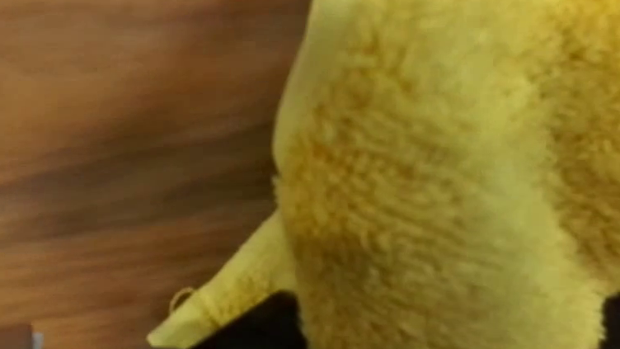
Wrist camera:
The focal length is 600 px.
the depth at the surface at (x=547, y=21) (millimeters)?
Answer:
Depth: 117 mm.
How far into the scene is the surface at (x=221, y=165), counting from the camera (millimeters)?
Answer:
Roughly 127 mm from the viewpoint.
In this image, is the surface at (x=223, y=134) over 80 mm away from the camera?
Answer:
yes
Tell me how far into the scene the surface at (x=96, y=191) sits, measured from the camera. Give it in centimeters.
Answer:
Around 13.0 cm.
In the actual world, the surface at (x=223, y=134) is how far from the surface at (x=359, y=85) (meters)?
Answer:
They're about 0.030 m apart.
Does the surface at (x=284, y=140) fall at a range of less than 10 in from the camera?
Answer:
yes
